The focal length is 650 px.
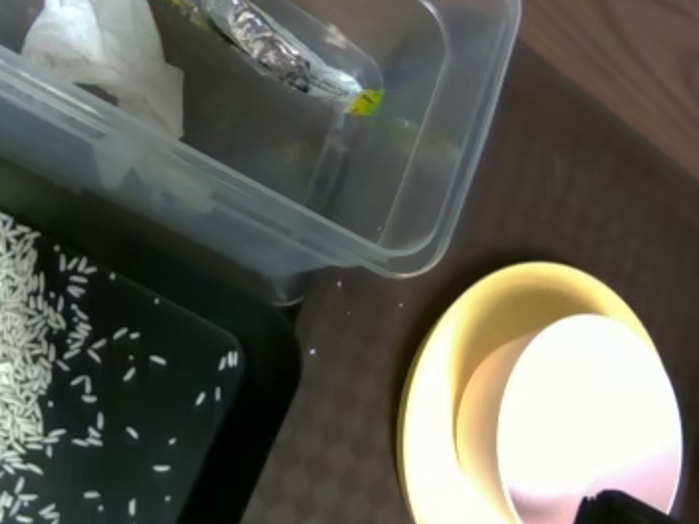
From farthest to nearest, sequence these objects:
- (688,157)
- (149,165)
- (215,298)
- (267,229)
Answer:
1. (688,157)
2. (215,298)
3. (267,229)
4. (149,165)

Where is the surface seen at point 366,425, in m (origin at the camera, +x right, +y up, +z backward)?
(0.007, -0.080, -0.311)

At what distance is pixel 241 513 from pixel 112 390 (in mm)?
77

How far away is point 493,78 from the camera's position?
24.3cm

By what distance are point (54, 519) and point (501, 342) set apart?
23.4cm

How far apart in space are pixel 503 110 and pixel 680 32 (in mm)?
185

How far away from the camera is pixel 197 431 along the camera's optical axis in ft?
0.883

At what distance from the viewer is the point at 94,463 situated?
0.247 meters

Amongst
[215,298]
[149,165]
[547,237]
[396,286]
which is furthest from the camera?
[547,237]

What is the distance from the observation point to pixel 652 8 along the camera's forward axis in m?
0.470

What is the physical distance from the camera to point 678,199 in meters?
0.444

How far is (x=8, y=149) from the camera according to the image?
23.1 cm

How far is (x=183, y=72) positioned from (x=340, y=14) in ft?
0.252

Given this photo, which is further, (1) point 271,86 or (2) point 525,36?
(2) point 525,36

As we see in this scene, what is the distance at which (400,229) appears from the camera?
228mm

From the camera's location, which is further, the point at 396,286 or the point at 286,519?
the point at 396,286

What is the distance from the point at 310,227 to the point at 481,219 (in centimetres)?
18.3

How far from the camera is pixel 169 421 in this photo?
0.867 ft

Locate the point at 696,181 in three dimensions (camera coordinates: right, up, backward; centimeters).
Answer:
(22.0, 5.1, -44.1)

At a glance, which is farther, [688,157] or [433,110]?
[688,157]

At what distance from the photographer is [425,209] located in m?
0.226

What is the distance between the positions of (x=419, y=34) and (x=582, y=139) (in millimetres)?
172

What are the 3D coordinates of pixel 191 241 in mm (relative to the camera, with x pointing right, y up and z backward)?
(-66, 9, -265)
